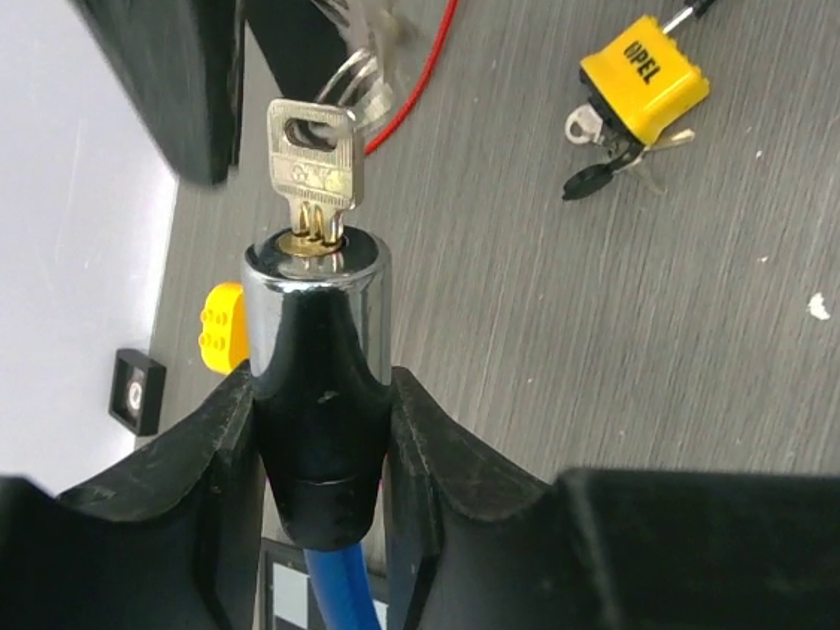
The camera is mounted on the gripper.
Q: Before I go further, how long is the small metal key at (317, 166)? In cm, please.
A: 2.3
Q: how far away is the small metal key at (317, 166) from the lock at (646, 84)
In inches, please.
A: 9.4
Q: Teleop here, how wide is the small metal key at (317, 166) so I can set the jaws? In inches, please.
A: 0.6
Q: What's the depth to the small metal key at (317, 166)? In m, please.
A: 0.099
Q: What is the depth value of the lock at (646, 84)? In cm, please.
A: 27.9
